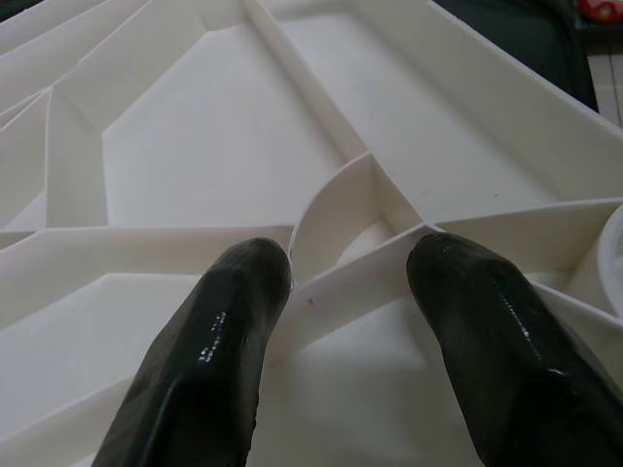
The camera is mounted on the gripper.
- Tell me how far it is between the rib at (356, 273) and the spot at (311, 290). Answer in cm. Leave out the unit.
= 1.3
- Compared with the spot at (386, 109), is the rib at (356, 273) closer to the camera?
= yep
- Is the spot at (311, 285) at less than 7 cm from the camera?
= nope
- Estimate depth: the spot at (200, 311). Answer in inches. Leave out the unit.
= 2.5
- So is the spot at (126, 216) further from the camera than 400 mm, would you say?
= nope
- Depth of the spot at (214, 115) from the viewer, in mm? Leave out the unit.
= 179
